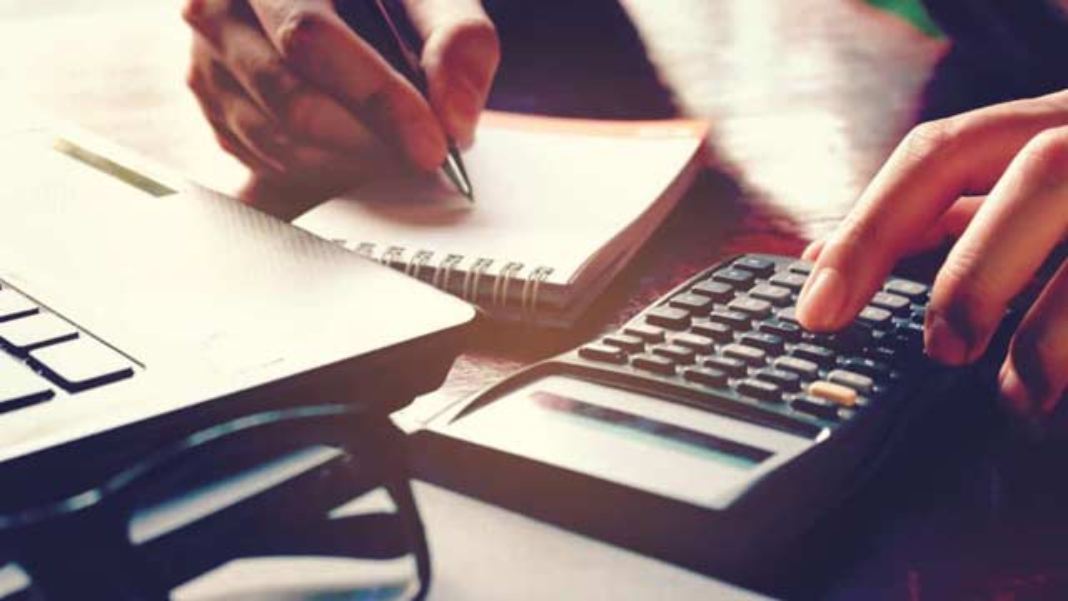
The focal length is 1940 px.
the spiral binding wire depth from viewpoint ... 462 mm
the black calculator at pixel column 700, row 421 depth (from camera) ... 380 mm
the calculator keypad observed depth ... 408 mm
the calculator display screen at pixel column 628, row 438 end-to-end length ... 68 mm
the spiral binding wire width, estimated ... 10 mm
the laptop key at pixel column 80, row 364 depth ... 367 mm
